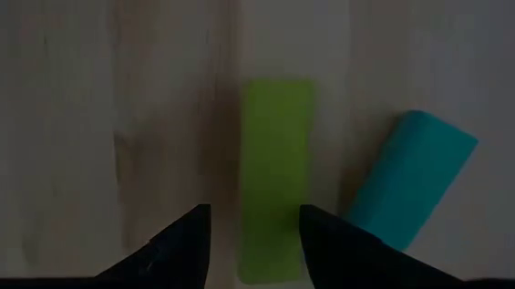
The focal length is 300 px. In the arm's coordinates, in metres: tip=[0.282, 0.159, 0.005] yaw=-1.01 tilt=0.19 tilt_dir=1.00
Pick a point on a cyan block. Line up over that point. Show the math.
Cyan block: pixel (408, 190)
Going straight down, the gripper lands at: (256, 216)
Error right in the picture ~ 0.053 m
Error up in the picture ~ 0.011 m
Picture right, in the arm's axes = (cos(yaw), sin(yaw)) = (cos(-1.01), sin(-1.01)) = (0.532, -0.847)
Picture up, in the arm's axes = (-sin(yaw), cos(yaw)) = (0.847, 0.532)
Move = error right * picture right + error up * picture up = 0.053 * (0.532, -0.847) + 0.011 * (0.847, 0.532) = (0.038, -0.039) m
Goal = tip + move = (0.282, 0.159) + (0.038, -0.039) = (0.320, 0.120) m
Distance to move = sqrt(0.038**2 + (-0.039)**2) = 0.054 m
Lined up before the move (within 0.02 m)? 0.054 >= 0.02, so no
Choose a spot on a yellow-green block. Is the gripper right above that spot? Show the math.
Yellow-green block: pixel (276, 178)
Going straight down, the gripper lands at: (256, 216)
Error right in the picture ~ 0.007 m
Error up in the picture ~ 0.016 m
Picture right, in the arm's axes = (cos(yaw), sin(yaw)) = (cos(-1.01), sin(-1.01)) = (0.532, -0.847)
Picture up, in the arm's axes = (-sin(yaw), cos(yaw)) = (0.847, 0.532)
Move = error right * picture right + error up * picture up = 0.007 * (0.532, -0.847) + 0.016 * (0.847, 0.532) = (0.017, 0.003) m
Goal = tip + move = (0.282, 0.159) + (0.017, 0.003) = (0.299, 0.162) m
Distance to move = sqrt(0.017**2 + 0.003**2) = 0.017 m
Lined up (within 0.02 m)? 0.017 < 0.02, so yes
